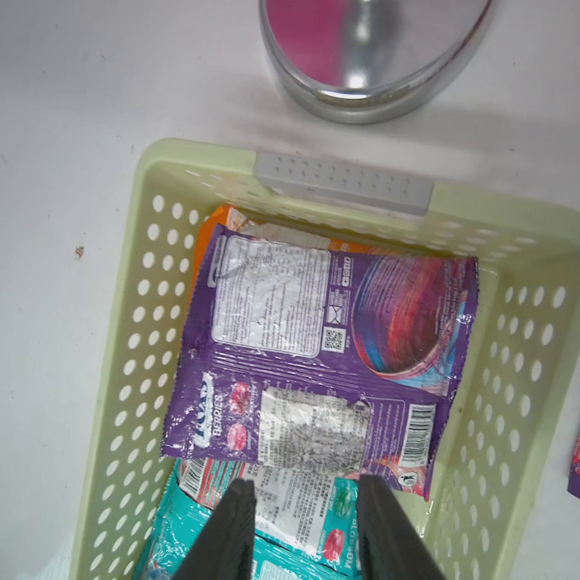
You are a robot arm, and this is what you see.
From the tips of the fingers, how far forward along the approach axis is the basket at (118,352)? 8.5 cm
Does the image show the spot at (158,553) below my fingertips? yes
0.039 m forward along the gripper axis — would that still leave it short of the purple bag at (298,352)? yes
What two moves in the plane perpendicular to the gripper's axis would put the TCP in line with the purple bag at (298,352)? right 0.9 cm; down 2.2 cm
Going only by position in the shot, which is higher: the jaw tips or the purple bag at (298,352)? the purple bag at (298,352)
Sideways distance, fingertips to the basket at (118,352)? left 9.2 cm
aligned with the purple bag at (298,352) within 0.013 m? no
